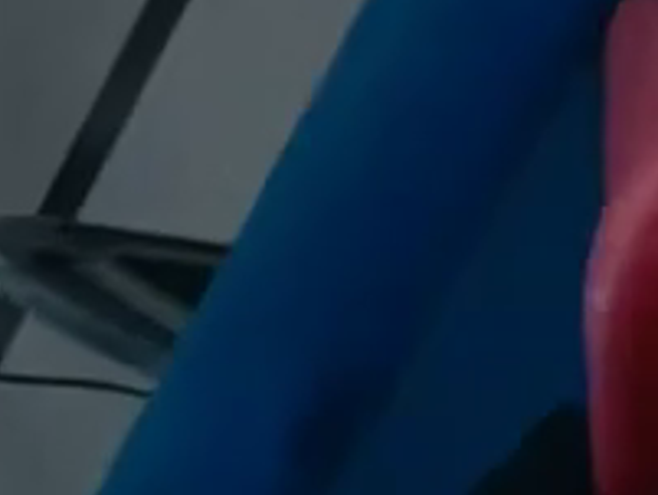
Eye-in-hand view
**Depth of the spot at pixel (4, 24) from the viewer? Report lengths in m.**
1.73

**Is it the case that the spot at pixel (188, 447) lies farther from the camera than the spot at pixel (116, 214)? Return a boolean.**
False

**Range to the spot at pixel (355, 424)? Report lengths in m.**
0.25

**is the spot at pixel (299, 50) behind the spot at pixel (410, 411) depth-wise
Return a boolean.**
True

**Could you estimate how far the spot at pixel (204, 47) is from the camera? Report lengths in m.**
1.50

